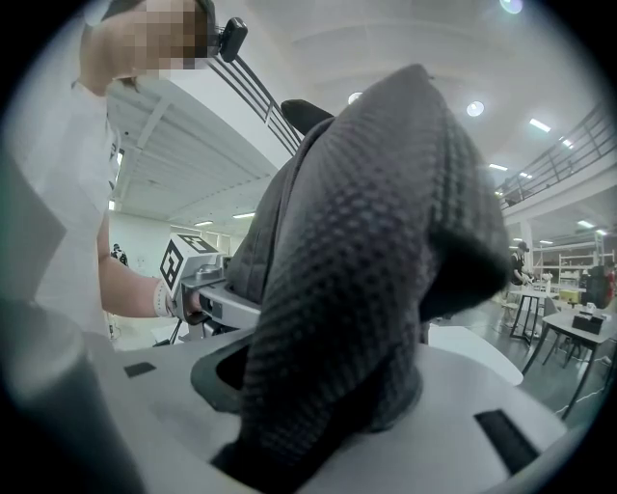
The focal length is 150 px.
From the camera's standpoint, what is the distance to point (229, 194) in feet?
8.961

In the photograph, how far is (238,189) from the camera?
2.550m

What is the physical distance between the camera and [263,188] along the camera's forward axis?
2549 millimetres

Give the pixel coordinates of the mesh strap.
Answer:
(365, 251)

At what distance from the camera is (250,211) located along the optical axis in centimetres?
374.7

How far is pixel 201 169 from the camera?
70.94 inches
